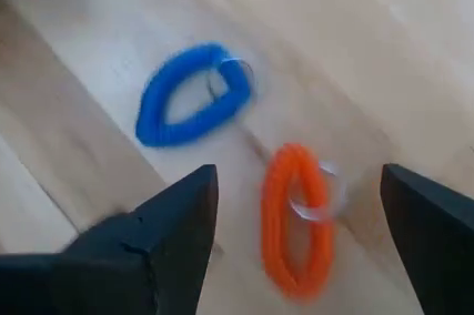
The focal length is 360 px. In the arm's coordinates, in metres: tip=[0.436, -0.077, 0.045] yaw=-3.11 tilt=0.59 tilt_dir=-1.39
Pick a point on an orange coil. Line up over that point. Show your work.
Orange coil: at (293, 169)
Where the gripper would land: (308, 181)
Error right in the image: about -0.006 m
Error up in the image: about 0.004 m
Image right, in the arm's axes = (cos(yaw), sin(yaw)) = (cos(-3.11), sin(-3.11)) = (-1.000, -0.032)
Image up, in the arm's axes = (-sin(yaw), cos(yaw)) = (0.032, -1.000)
Move = error right * image right + error up * image up = -0.006 * (-1.000, -0.032) + 0.004 * (0.032, -1.000) = (0.006, -0.004) m
Goal = tip + move = (0.436, -0.077) + (0.006, -0.004) = (0.442, -0.081) m
Distance to move = sqrt(0.006^2 + (-0.004)^2) = 0.007 m
Lined up already (within 0.02 m)? 0.007 < 0.02, so yes
